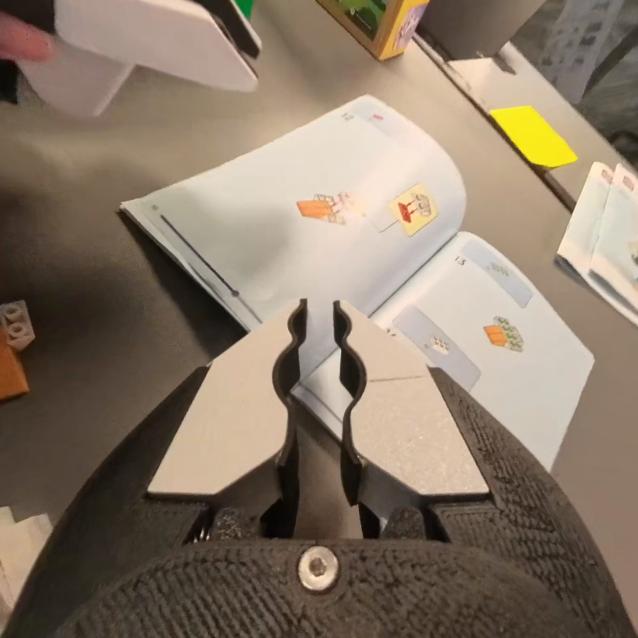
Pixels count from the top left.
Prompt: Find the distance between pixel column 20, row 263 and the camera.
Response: About 144 millimetres

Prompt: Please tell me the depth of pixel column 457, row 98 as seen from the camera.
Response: About 331 millimetres

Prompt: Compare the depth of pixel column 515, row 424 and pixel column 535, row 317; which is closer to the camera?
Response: Pixel column 515, row 424

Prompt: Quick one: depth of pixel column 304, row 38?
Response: About 291 millimetres

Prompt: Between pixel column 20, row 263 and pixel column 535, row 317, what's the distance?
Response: About 278 millimetres

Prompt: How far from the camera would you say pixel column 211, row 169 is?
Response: About 199 millimetres

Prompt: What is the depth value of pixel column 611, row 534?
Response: About 173 millimetres

